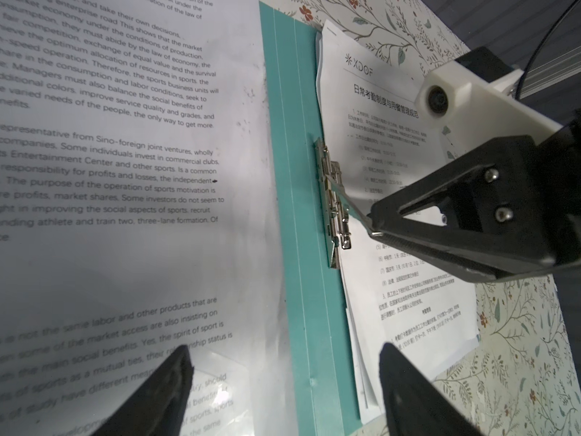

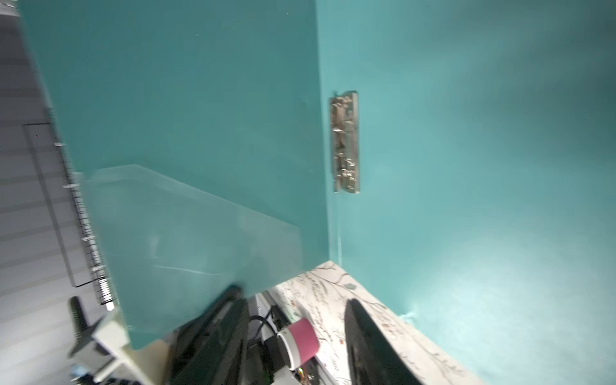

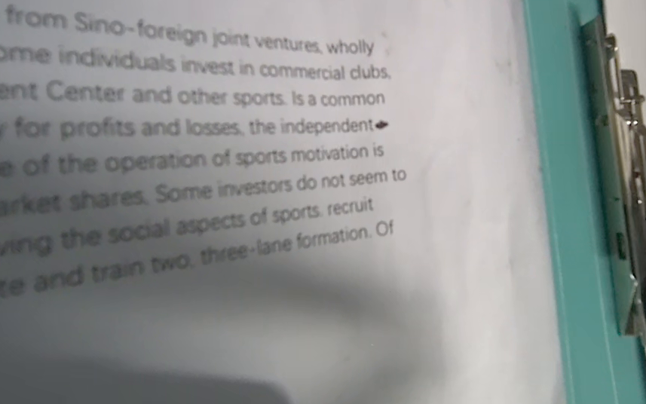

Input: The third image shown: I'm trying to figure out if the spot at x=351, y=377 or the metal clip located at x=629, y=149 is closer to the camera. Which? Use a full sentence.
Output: Of the spot at x=351, y=377 and the metal clip located at x=629, y=149, the shallower in depth is the spot at x=351, y=377.
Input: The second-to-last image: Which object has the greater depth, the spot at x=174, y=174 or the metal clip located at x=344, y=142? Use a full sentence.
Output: Between the spot at x=174, y=174 and the metal clip located at x=344, y=142, the object deeper in the scene is the metal clip located at x=344, y=142.
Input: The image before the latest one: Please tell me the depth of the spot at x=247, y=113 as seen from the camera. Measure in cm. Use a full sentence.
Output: In camera coordinates, the spot at x=247, y=113 has a depth of 20.8 cm.
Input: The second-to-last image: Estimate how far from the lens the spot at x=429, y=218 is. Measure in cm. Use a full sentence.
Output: The distance between the camera and the spot at x=429, y=218 comes out to 17.0 cm.
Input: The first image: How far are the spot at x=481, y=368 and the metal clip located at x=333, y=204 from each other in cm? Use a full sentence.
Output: The distance of the spot at x=481, y=368 from the metal clip located at x=333, y=204 is about 28.1 cm.
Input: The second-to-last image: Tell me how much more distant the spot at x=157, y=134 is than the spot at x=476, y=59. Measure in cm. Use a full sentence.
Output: The depth of the spot at x=157, y=134 minus the depth of the spot at x=476, y=59 comes out to 4.7 cm.
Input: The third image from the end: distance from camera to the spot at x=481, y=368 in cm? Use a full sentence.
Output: The spot at x=481, y=368 lies at roughly 29.6 cm from the camera.
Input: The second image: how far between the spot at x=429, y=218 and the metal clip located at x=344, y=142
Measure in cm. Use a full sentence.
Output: The distance separating the spot at x=429, y=218 and the metal clip located at x=344, y=142 is roughly 10.7 cm.
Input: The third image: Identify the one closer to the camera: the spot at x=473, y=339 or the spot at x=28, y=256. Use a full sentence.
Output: Depth-wise, of the spot at x=473, y=339 and the spot at x=28, y=256, the nearer is the spot at x=28, y=256.
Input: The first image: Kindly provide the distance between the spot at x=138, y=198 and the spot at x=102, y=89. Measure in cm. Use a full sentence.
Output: The distance of the spot at x=138, y=198 from the spot at x=102, y=89 is about 5.6 cm.
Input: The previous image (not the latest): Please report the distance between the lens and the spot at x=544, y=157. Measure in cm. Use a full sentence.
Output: By my estimate, the spot at x=544, y=157 is 11.2 cm from the camera.
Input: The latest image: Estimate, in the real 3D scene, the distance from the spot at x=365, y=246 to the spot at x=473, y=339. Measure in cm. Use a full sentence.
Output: The actual distance between the spot at x=365, y=246 and the spot at x=473, y=339 is close to 3.7 cm.
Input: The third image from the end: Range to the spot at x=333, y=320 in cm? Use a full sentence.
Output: In camera coordinates, the spot at x=333, y=320 has a depth of 18.2 cm.
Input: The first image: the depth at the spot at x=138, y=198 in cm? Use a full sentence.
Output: The distance between the camera and the spot at x=138, y=198 comes out to 12.5 cm.
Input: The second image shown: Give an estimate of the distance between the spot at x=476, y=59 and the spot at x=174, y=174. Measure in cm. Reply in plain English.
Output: Straight-line distance, the spot at x=476, y=59 to the spot at x=174, y=174: 22.8 cm.
